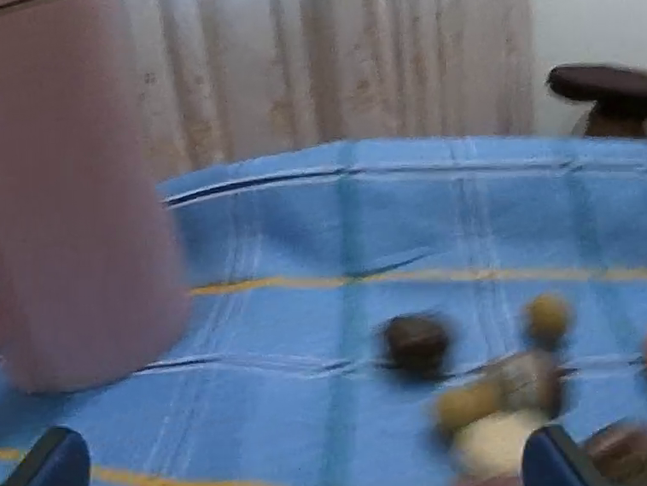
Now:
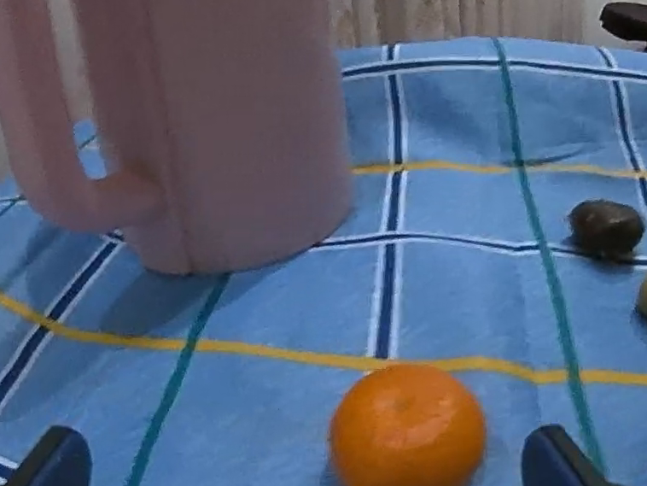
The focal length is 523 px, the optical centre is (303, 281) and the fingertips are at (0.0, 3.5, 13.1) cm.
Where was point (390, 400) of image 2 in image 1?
out of view
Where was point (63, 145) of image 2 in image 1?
out of view
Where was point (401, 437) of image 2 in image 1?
out of view
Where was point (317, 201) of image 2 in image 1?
[146, 325]
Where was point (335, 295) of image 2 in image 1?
[137, 419]
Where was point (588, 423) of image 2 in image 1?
out of view
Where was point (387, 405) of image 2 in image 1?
out of view
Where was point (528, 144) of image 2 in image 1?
[364, 255]
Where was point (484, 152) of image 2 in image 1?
[320, 266]
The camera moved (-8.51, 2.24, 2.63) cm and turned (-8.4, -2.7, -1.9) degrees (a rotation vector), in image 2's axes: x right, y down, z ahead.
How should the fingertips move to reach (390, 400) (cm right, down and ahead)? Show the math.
In image 1: out of view, so can't triangulate
Estimated depth: about 14.5 cm
Right of the camera = (x - centre x) * depth / focal length = (390 - 303) * 14.5 / 523 = 2.4 cm
Down from the camera = (y - centre y) * depth / focal length = (400 - 281) * 14.5 / 523 = 3.3 cm
Offset = (right, down, depth) - fingertips = (2.4, 3.3, 14.5) - (0.0, 3.5, 13.1) = (2.4, -0.2, 1.4) cm
Between the fingers? maybe
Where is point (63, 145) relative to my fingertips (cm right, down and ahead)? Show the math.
In image 1: out of view, so can't triangulate
Estimated depth: about 17.1 cm
Right of the camera: about -8.7 cm
Down from the camera: about -4.9 cm
Offset = (right, down, depth) - fingertips = (-8.7, -4.9, 17.1) - (0.0, 3.5, 13.1) = (-8.7, -8.4, 4.0) cm
Between the fingers? no
